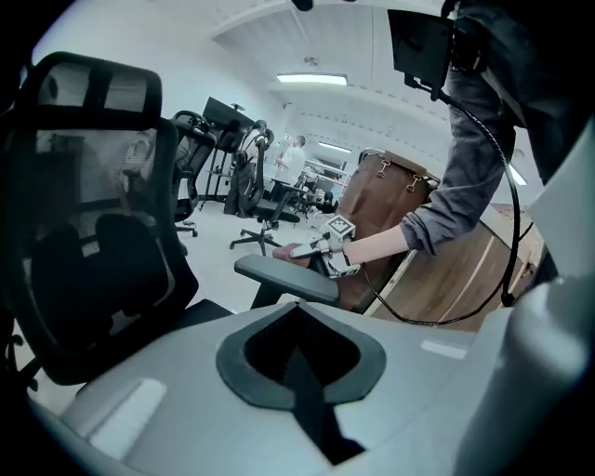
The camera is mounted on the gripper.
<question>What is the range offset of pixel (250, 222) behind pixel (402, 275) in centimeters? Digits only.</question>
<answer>174.0</answer>
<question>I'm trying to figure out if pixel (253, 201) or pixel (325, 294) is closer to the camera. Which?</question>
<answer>pixel (325, 294)</answer>
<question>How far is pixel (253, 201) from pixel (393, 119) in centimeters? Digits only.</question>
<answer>334.6</answer>
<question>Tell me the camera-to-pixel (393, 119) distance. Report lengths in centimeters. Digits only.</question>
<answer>212.5</answer>
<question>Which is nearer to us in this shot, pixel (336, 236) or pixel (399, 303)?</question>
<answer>pixel (336, 236)</answer>
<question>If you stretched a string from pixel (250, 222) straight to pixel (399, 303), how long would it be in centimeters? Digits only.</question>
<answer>215.0</answer>
